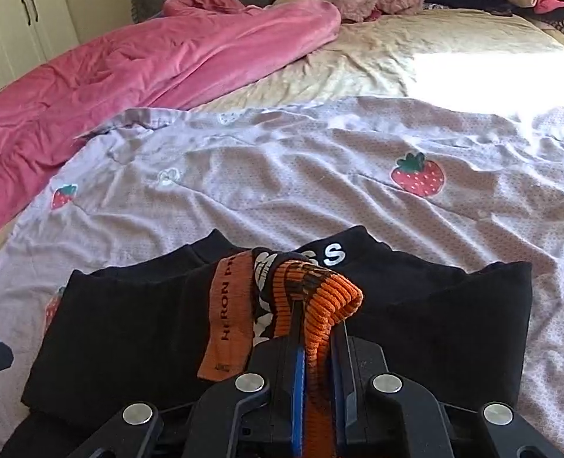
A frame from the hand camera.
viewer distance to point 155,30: 872 millimetres
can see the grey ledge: N
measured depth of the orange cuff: 107 millimetres
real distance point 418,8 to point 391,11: 134 millimetres
